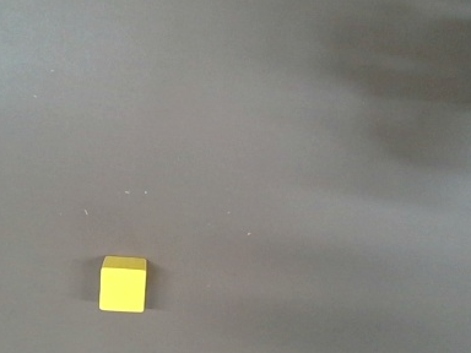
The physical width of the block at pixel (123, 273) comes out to 4.9 centimetres.
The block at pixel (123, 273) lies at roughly 52.4 centimetres from the camera.
